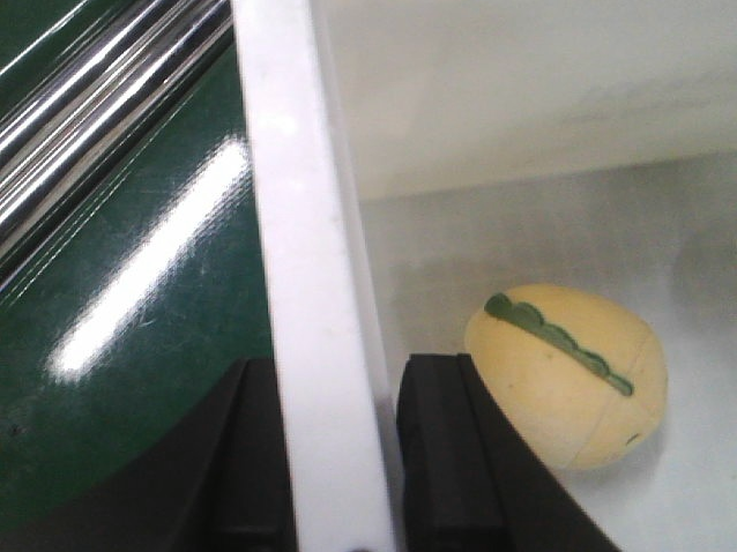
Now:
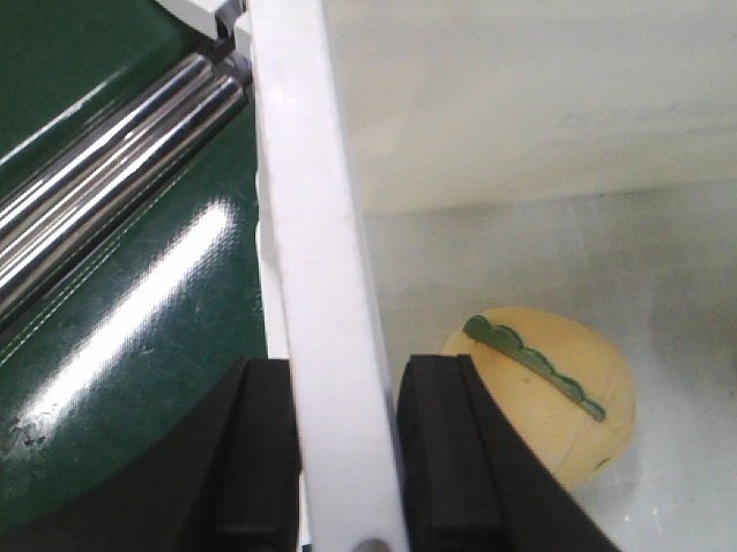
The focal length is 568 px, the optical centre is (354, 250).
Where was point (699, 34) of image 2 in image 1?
out of view
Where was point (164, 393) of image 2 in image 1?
[168, 372]
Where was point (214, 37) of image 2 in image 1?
out of view
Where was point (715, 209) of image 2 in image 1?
out of view
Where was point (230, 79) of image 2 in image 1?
out of view
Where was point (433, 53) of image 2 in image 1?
out of view
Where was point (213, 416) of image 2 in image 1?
on the gripper
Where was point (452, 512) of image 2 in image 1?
on the gripper
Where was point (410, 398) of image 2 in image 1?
on the gripper
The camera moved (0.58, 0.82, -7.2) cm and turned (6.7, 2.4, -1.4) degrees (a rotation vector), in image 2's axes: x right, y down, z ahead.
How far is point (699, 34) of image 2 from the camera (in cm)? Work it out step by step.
Same point in image 1: out of view, so can't triangulate
Depth ≈ 19.7 cm
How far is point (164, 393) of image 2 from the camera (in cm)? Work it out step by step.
Same point in image 1: (168, 372)
Lens distortion: small
Corrected for the turn = (168, 372) rotated by (-6.7, -2.4, 1.4) degrees = (131, 441)
Disparity in y = 441 − 393 = 48 px
Pixels from centre = 441 − 250 = 191 px
Depth = (focal length × move down − pixels from centre × move ahead) / disparity = (568 × 0.82 − 191 × (-7.2)) / 48 = (465.76 − (-1375.2)) / 48 = 1840.96 / 48 = 38.4 cm
